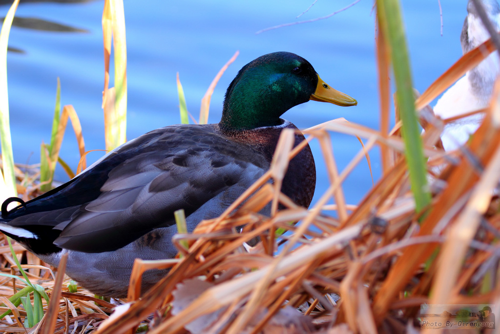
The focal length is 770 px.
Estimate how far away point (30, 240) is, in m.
0.701
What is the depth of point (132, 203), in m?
0.694
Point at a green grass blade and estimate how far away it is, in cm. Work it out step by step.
Position in the image: (50, 148)
Endpoints: (43, 190), (58, 77)
Size in pixels = √((58 - 43)² + (190 - 77)²) = 114 px
Real size ≈ 13.5 cm
Depth = focal length · real size / size in pixels = 770 · 13.5 / 114 = 91.2 cm
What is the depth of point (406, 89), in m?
0.450
